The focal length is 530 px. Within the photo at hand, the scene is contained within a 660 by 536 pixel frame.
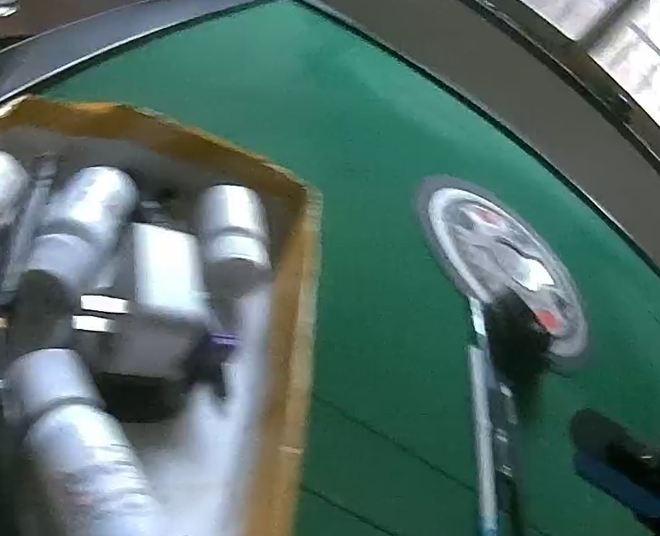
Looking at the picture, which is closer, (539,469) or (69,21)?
(539,469)

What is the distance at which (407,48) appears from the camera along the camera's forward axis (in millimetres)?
1373

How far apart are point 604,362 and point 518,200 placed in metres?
0.229

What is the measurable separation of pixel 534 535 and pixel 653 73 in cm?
161.8

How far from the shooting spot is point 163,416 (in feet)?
0.632

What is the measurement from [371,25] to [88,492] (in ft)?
4.764

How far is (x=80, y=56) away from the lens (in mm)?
362

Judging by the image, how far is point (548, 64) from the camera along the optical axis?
130.3cm

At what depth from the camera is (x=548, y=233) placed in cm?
59.4

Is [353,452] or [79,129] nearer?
[353,452]

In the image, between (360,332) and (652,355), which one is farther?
(652,355)

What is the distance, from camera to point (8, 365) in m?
0.162

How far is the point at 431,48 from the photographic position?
1.363 metres

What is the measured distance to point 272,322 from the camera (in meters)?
0.244

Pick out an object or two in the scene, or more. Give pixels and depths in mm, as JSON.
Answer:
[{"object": "white plug adapter", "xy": [164, 291], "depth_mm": 171}, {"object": "round printed disc", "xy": [508, 270], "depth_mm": 458}, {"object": "green table", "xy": [381, 302], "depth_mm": 330}, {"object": "tape-edged box", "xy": [291, 371], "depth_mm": 189}, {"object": "dark pen-like stick", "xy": [508, 447], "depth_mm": 289}]

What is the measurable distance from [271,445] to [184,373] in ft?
0.148

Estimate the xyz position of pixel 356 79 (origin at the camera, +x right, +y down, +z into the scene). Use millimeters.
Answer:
(32, -228, 599)

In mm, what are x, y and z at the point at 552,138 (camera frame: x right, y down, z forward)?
(634, -410, 1411)
